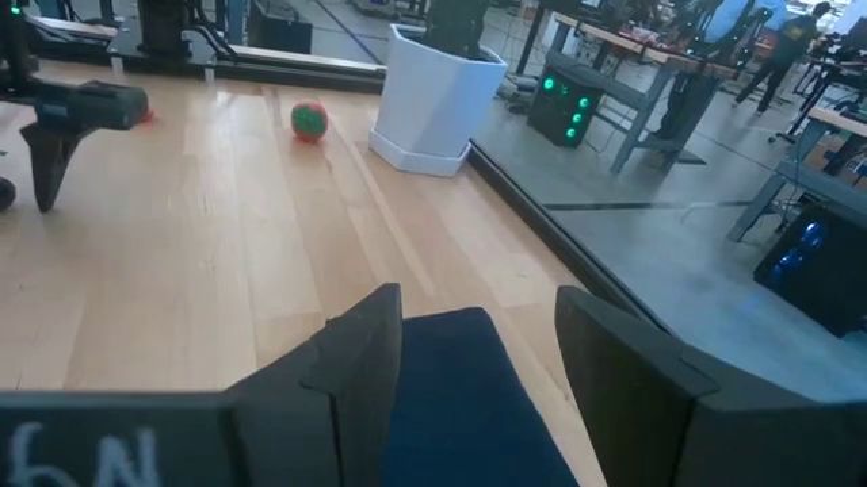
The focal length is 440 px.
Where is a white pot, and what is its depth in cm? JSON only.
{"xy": [440, 85], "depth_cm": 46.6}
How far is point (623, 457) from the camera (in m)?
0.074
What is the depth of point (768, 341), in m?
1.825
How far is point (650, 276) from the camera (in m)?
2.043
